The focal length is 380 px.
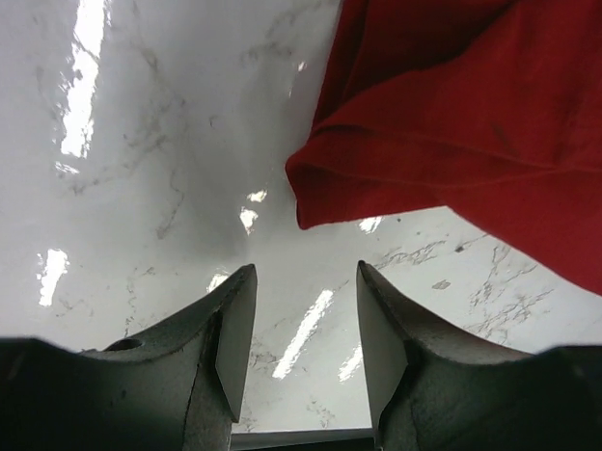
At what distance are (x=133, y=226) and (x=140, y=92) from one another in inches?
1.93

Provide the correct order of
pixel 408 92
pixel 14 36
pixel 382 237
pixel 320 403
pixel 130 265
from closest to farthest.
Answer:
pixel 14 36
pixel 408 92
pixel 130 265
pixel 382 237
pixel 320 403

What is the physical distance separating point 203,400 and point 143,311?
0.099 metres

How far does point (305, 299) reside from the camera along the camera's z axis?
183 mm

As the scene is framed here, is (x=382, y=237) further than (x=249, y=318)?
Yes

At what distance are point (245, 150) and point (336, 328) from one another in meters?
0.113

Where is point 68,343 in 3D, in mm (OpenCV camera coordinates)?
(-99, 50, 162)

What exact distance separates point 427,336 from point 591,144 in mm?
122

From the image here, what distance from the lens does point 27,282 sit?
14.0cm

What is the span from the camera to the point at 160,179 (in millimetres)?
131

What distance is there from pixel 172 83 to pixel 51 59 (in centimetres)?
3.1

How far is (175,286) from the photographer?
6.23 inches

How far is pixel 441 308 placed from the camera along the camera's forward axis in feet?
0.709

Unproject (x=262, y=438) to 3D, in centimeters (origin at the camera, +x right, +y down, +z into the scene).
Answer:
(-2.5, 14.1, 24.8)

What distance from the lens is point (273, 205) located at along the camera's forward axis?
0.486ft

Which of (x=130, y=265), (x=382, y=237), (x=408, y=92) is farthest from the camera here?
(x=382, y=237)

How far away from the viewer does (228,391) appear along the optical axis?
3.81 inches

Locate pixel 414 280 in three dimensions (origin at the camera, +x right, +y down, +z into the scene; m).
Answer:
(0.059, 0.029, 0.196)

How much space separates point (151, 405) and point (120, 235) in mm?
98

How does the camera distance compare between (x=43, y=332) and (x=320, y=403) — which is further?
(x=320, y=403)

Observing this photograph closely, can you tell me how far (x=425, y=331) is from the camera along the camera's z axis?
3.21 inches

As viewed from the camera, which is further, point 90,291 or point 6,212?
point 90,291

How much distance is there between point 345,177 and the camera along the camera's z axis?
140mm
